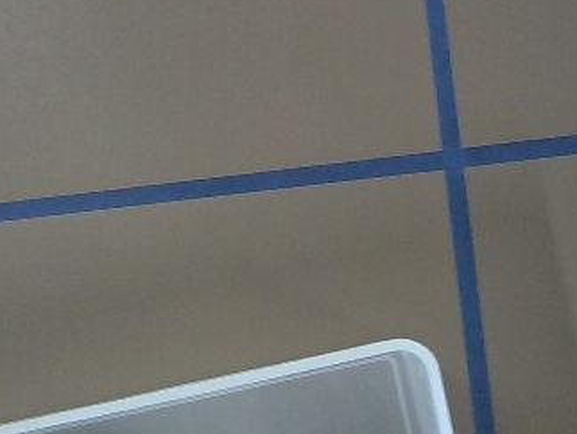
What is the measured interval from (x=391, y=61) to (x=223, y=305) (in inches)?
6.11

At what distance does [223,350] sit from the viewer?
436 millimetres

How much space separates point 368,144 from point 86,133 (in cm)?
15.2

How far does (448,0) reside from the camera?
434 millimetres

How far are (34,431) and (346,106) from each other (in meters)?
0.233

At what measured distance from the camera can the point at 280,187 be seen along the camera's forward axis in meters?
0.438

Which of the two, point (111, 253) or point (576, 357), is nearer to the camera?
point (576, 357)

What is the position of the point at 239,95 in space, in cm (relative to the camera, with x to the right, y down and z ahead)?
(-2.6, -6.5, 44.3)

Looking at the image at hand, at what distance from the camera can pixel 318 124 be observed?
0.438 meters

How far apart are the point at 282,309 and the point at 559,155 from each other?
0.163 metres

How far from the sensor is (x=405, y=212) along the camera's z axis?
1.412 feet

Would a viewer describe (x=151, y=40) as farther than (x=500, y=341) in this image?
Yes

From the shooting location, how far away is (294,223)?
436 millimetres

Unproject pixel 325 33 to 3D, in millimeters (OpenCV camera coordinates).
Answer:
(20, -98, 440)

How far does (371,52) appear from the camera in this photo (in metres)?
0.437

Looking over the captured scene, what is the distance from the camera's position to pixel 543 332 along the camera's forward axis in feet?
1.377

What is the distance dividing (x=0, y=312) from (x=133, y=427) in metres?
0.093

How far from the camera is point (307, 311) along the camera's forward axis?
1.420 feet

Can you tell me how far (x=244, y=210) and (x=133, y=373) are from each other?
0.102 m

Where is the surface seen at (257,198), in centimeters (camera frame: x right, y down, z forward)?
(-1.6, -1.0, 43.9)
